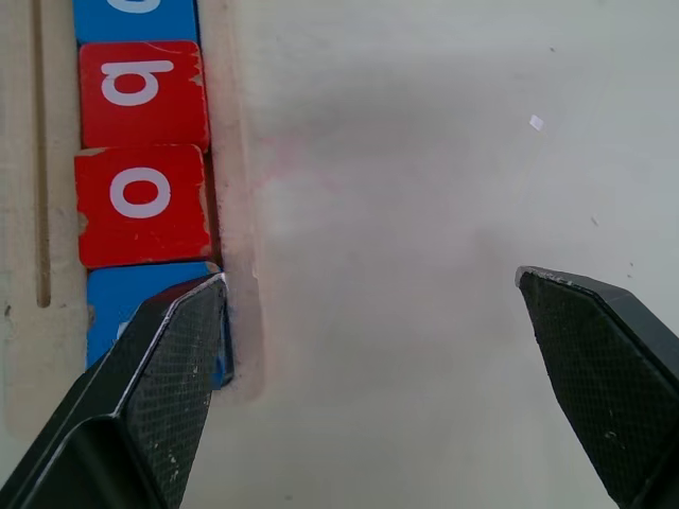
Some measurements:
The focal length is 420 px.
depth to point (439, 197) - 124 millimetres
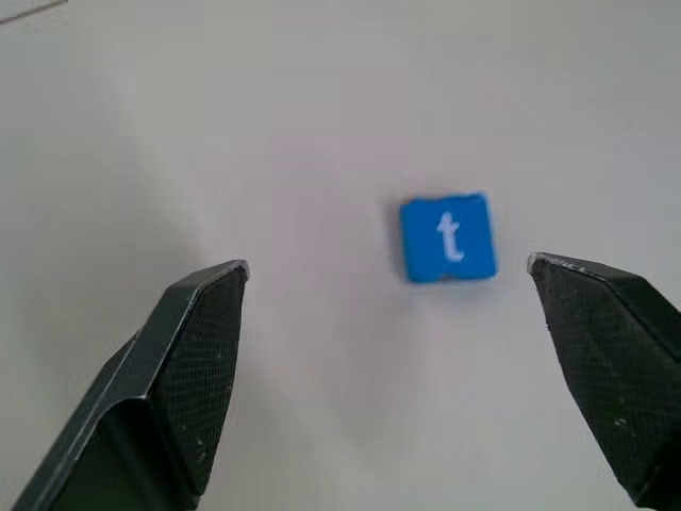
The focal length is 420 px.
depth to point (623, 438) - 68 millimetres
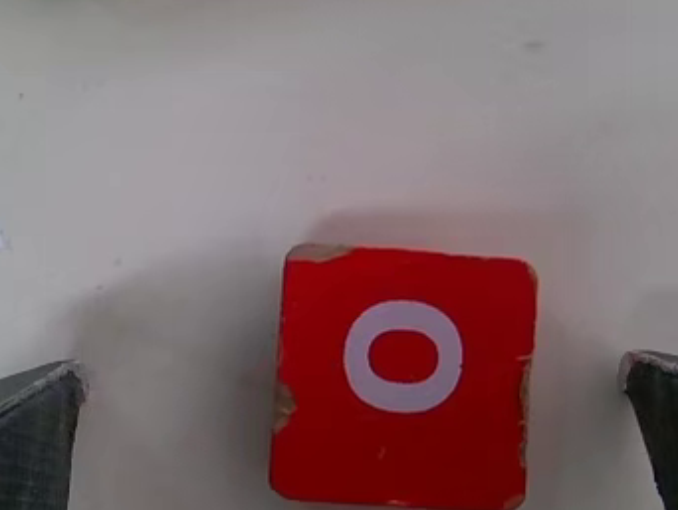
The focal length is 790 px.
depth to point (217, 457) - 103 millimetres
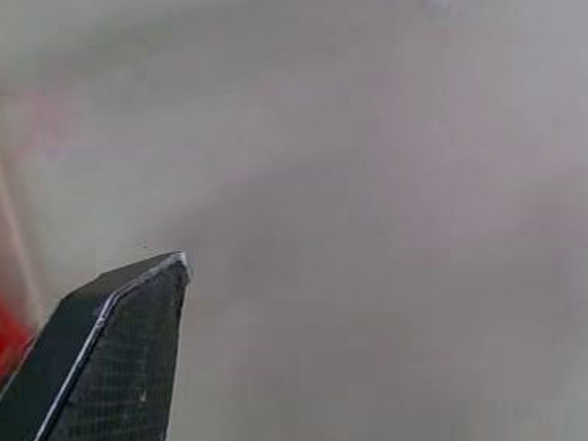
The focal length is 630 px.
depth to point (411, 217) - 115 millimetres
